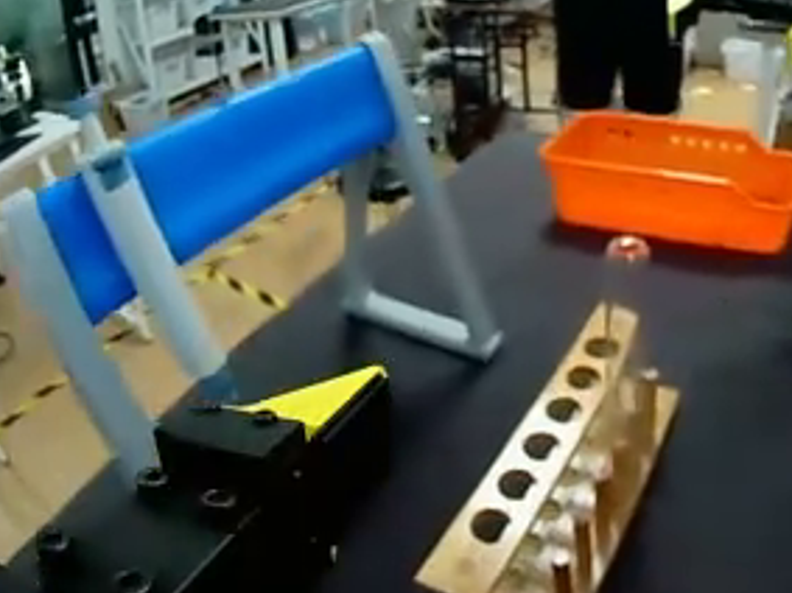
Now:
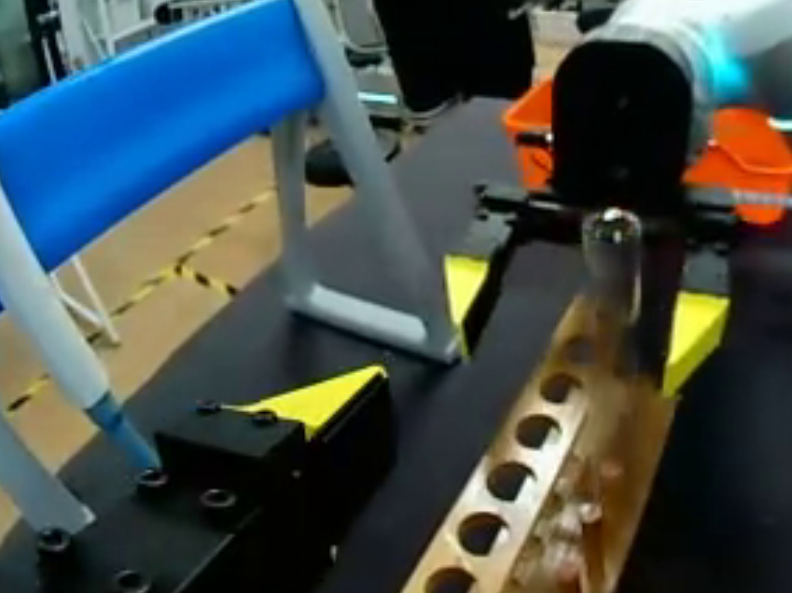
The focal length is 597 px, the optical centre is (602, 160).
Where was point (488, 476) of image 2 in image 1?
[524, 441]
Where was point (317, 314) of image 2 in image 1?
[371, 317]
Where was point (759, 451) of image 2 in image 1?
[747, 443]
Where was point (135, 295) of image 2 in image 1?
hidden
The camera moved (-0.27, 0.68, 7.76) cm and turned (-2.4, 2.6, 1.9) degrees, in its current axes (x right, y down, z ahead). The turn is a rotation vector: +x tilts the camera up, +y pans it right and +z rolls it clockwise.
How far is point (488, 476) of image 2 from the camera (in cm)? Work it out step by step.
Match in image 1: (524, 441)
Lens distortion: too large to triangulate
Depth by eye ≈ 23.3 cm
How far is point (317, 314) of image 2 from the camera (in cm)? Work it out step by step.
Match in image 1: (371, 317)
Lens distortion: too large to triangulate
Depth by eye ≈ 43.7 cm
